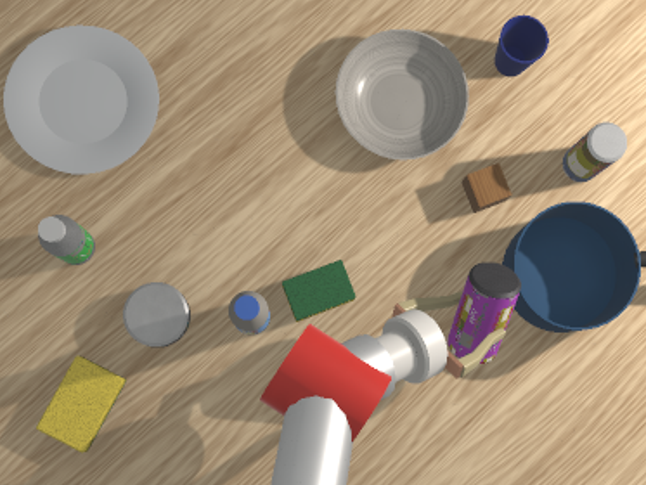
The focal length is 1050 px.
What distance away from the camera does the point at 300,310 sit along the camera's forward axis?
54.76 inches

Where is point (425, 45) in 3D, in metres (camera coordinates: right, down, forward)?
(0.142, -0.271, 1.455)

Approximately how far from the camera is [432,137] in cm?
144.9

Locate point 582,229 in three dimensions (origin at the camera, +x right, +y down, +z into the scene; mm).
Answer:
(364, -19, 1448)

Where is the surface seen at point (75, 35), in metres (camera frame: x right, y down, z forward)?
(-0.334, -0.280, 1.459)

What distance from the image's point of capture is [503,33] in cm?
141.1

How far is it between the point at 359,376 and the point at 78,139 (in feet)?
1.855

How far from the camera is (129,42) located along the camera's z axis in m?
1.458

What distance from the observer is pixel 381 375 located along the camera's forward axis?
3.752ft

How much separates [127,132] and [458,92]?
45.5cm

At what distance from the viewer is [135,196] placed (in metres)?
1.442

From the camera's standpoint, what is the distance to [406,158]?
4.646 ft

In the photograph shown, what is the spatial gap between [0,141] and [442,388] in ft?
2.245

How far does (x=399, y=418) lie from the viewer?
4.616 ft

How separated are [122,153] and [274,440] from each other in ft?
1.437

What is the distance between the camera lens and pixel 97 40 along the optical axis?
1460 mm
